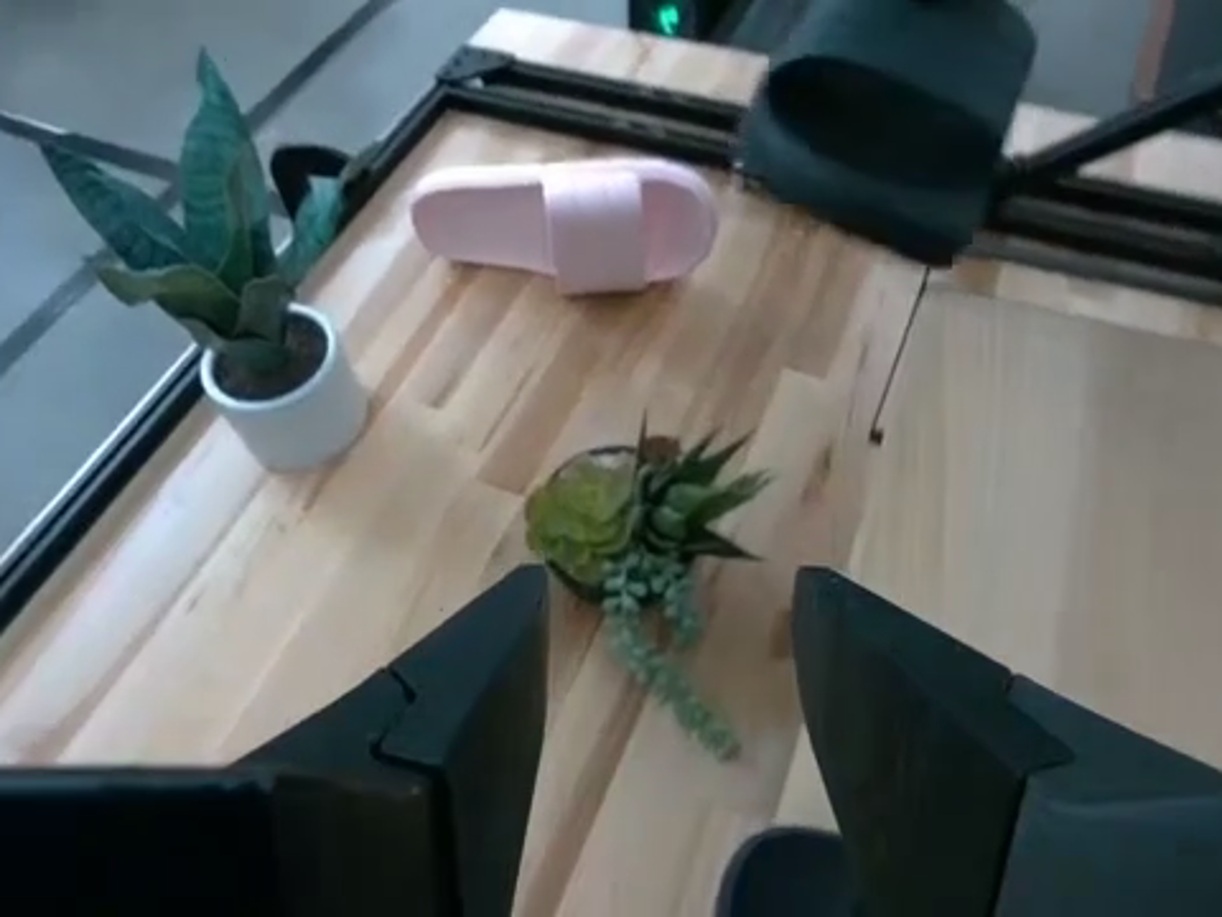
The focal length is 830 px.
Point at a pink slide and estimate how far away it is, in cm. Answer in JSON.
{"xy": [591, 220], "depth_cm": 60.9}
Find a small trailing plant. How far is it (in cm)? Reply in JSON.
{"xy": [625, 510], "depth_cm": 47.8}
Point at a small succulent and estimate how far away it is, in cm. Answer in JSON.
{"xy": [202, 268], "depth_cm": 44.1}
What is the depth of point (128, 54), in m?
2.67
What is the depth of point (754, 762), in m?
0.47
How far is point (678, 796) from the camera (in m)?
0.47
